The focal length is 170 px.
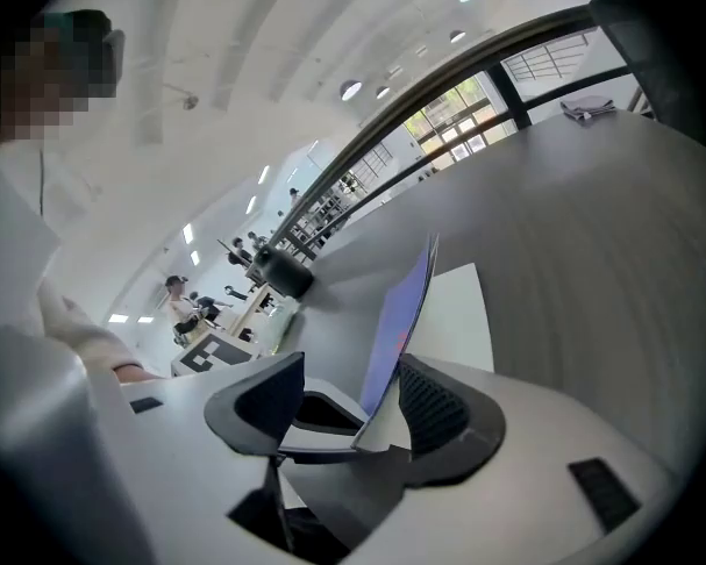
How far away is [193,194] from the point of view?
1889 mm

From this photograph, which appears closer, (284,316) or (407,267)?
(407,267)

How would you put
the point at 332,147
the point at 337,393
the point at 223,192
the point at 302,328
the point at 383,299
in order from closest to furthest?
the point at 337,393
the point at 383,299
the point at 302,328
the point at 223,192
the point at 332,147

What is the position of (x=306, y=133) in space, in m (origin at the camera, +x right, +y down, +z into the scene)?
(-1.163, -3.746, 3.457)

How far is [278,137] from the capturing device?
9.672ft

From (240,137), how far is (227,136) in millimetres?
258

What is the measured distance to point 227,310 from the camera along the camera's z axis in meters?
2.024

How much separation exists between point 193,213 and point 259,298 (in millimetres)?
1734

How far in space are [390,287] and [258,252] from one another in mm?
482

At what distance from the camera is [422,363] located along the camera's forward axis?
75 mm

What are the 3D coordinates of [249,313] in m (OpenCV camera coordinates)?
(-1.120, 0.346, 1.729)

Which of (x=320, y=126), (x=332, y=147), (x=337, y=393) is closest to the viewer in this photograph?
(x=337, y=393)

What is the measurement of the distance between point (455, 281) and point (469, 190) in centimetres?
24.8

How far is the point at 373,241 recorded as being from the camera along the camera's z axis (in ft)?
1.623

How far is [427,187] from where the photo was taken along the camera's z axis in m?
0.466

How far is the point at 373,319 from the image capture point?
29.6 cm

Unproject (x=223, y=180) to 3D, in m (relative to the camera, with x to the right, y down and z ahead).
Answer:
(-2.141, -1.661, 2.222)

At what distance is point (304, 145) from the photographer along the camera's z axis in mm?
3421

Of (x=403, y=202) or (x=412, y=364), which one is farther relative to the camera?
(x=403, y=202)

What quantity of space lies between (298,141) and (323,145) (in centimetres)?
146.0

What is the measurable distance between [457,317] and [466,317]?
0.037ft

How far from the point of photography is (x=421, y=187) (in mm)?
494

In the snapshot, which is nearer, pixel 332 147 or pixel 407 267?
pixel 407 267
